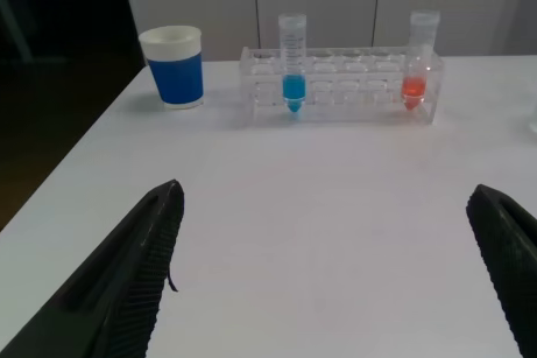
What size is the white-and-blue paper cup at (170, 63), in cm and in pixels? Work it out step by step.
Real span ~ 10.8 cm
Edges: (169, 26), (172, 107)
Span in the image = sqrt((172 - 169)**2 + (107 - 26)**2) = 81 px
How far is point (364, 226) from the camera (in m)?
0.33
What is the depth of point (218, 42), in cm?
126.8
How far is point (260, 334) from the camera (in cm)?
25.3
